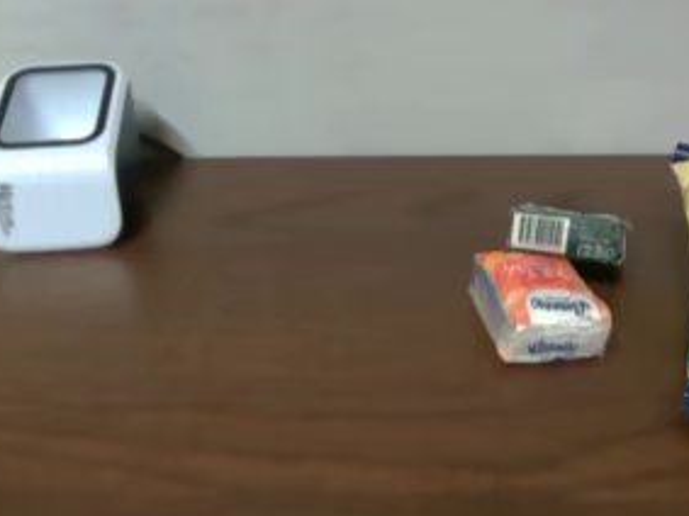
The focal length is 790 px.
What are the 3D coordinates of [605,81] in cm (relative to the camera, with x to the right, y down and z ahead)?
(19.5, -13.2, 58.4)

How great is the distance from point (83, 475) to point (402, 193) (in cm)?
30.5

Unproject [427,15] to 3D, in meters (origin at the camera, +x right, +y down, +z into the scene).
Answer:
(0.061, -0.174, 0.571)

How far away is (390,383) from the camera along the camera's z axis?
384mm

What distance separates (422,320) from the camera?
0.428 metres

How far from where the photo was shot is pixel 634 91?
586mm

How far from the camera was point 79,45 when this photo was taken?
0.604m

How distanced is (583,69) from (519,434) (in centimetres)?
33.5

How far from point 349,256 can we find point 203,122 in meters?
0.208

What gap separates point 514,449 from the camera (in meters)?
0.339

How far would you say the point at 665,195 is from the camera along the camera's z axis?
541 millimetres

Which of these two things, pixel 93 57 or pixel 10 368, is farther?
pixel 93 57

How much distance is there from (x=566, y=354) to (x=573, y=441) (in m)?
0.054

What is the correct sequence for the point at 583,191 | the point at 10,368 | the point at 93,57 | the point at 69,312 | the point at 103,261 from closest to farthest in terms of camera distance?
1. the point at 10,368
2. the point at 69,312
3. the point at 103,261
4. the point at 583,191
5. the point at 93,57

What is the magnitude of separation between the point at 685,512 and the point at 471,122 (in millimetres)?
371

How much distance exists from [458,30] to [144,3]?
22.9cm

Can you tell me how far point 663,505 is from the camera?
0.306m

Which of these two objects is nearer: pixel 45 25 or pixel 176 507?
pixel 176 507

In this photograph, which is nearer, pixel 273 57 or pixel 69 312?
pixel 69 312

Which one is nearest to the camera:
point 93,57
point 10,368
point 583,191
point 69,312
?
point 10,368

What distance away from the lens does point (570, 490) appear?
0.317 meters

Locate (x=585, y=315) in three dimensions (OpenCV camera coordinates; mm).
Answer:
(117, 28, 376)

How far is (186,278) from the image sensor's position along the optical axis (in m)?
0.480
